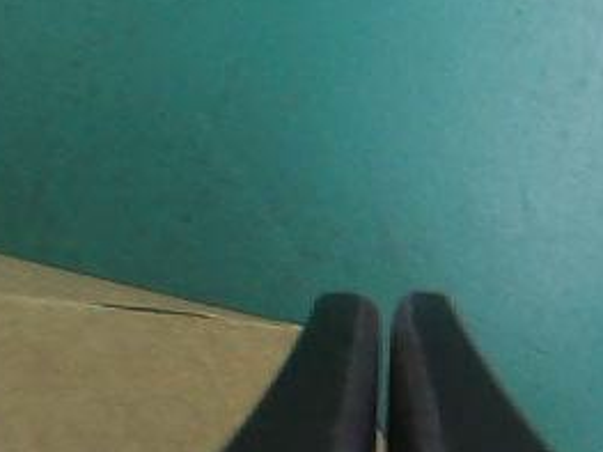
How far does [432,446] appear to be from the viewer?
0.091 metres

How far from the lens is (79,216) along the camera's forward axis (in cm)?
36.3

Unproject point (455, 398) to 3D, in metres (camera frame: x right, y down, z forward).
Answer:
(0.013, 0.014, 0.097)

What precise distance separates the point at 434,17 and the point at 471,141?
0.039 m

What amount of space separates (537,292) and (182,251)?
4.26 inches

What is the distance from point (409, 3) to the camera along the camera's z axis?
330mm

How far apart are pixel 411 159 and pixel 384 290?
3.8 centimetres

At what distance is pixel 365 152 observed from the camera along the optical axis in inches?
13.09

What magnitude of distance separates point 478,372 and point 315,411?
16 millimetres

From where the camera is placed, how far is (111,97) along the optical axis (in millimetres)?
362

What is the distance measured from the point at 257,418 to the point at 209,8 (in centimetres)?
27.2

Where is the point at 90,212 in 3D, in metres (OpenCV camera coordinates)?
(-0.066, -0.005, 0.362)

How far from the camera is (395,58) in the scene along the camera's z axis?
0.331 meters

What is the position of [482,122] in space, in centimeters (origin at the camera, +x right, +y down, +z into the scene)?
(5.2, -2.9, 32.1)

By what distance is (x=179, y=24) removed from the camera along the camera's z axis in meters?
0.355

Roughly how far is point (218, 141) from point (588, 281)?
118 mm

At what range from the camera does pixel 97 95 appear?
0.364 metres

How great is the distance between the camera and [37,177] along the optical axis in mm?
369
